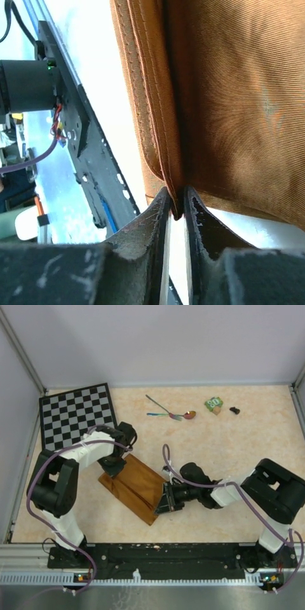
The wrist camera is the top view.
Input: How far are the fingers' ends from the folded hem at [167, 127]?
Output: 3.5 cm.
